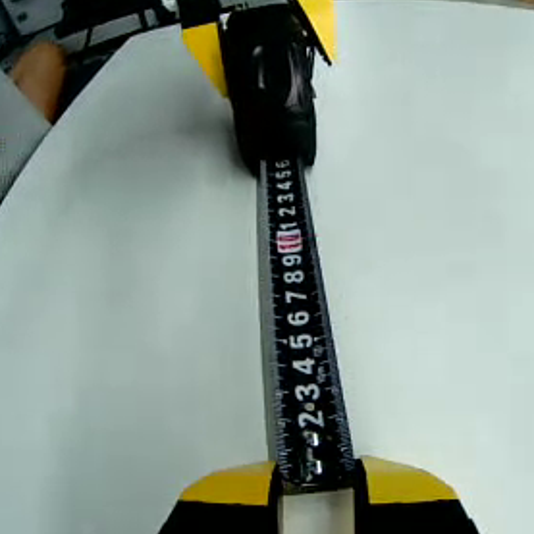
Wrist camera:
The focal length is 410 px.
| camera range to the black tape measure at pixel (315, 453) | 11.1 cm. |
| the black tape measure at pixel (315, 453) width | 2.3 cm. |
